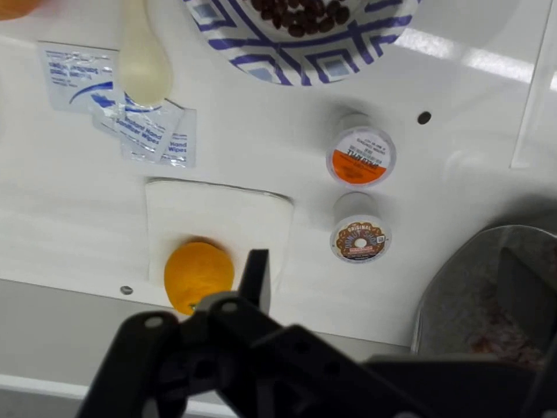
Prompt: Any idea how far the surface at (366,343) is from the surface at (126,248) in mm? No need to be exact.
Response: 279 mm

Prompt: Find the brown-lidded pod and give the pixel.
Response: (361,240)

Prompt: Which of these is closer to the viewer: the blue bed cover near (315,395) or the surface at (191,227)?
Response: Not in this picture

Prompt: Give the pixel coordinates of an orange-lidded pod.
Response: (360,159)

